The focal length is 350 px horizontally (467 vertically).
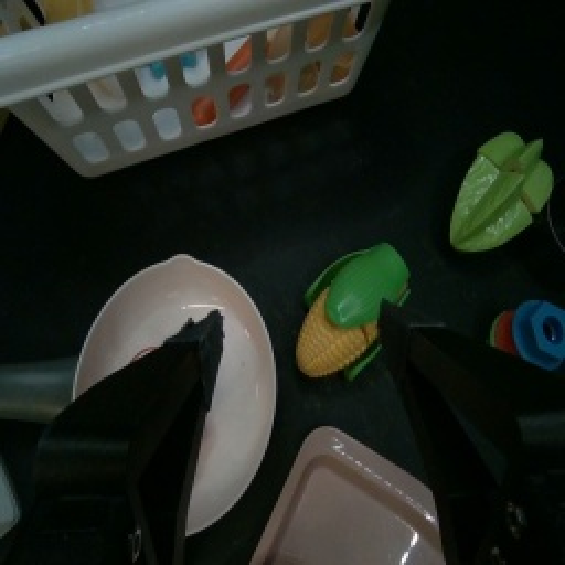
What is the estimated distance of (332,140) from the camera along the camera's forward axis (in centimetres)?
28.6

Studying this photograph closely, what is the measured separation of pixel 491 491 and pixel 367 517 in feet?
0.444

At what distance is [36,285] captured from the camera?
24.5 centimetres

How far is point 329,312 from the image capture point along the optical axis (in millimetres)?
207

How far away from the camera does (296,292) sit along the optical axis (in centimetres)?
25.2

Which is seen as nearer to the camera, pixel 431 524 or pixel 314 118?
pixel 431 524

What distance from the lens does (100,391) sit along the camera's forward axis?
0.085m

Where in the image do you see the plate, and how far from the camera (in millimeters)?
(243, 380), 230 millimeters

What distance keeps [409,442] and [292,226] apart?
0.461 feet

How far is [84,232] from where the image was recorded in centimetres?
25.7

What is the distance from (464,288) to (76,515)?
0.261 m

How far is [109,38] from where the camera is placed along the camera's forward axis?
16.4 cm

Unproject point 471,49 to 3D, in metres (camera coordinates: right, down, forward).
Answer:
(0.174, -0.161, 0.319)

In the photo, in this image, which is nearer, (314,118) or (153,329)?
(153,329)

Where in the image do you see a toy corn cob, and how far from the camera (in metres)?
[354,314], 0.207 metres

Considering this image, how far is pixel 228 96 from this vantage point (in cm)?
24.1

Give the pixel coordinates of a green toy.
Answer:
[504,188]

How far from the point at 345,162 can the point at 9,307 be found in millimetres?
260

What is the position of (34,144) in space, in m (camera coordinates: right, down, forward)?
(-0.200, -0.082, 0.275)

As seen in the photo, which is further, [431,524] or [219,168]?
[219,168]
